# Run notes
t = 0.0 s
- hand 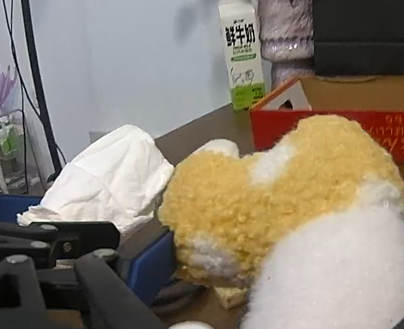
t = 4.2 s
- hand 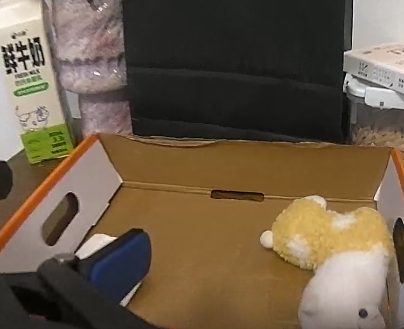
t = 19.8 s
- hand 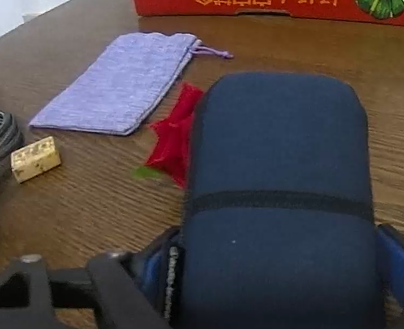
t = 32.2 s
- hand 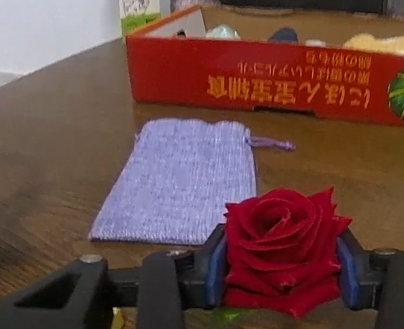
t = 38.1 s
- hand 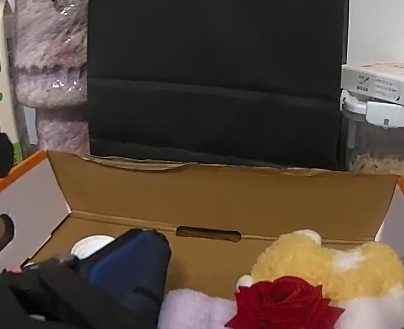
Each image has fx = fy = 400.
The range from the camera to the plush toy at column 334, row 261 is 8.9 inches.
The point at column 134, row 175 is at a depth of 13.8 inches.
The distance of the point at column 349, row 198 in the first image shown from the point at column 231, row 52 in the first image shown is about 28.1 inches.
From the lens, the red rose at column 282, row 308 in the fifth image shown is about 7.0 inches away.
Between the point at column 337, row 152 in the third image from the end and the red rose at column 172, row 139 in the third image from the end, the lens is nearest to the point at column 337, row 152 in the third image from the end.
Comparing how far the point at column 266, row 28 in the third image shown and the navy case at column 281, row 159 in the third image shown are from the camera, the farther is the point at column 266, row 28 in the third image shown.
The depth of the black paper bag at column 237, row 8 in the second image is 14.6 inches.
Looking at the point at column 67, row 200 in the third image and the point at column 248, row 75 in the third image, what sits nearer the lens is the point at column 248, row 75 in the third image.
